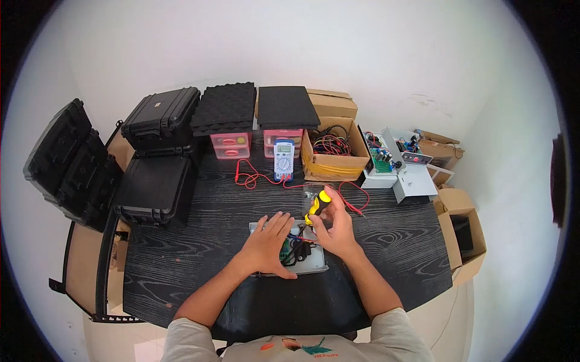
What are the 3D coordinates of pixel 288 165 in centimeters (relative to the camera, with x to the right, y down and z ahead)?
(2.0, -4.9, 61.1)

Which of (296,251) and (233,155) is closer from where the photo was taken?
(296,251)

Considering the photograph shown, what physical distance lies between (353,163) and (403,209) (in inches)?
11.72

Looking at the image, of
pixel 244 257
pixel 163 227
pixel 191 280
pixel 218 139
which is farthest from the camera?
pixel 218 139

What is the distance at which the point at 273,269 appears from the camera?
390 millimetres

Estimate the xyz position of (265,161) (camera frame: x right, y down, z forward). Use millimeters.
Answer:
(-66, -73, 705)

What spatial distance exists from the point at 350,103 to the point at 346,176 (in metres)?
0.563

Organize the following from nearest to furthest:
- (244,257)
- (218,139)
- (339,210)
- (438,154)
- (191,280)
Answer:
(339,210)
(244,257)
(191,280)
(218,139)
(438,154)

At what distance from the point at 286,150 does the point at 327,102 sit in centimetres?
49.1

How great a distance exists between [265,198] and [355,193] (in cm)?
31.5

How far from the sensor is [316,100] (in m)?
0.900

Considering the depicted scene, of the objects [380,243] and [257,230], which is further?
[380,243]

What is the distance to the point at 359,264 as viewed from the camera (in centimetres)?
34.3

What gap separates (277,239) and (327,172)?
0.937ft

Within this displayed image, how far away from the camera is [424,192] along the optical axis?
0.571 meters

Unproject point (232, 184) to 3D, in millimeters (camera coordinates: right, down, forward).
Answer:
(-173, 15, 625)

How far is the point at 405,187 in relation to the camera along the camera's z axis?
1.902ft

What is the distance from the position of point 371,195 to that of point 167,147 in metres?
0.755

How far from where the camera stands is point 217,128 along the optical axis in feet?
1.731

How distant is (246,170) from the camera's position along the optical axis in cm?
65.4

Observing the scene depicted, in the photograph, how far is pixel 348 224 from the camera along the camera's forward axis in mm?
346

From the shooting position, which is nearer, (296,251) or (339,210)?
(339,210)

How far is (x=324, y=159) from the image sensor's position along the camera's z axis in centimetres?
55.4
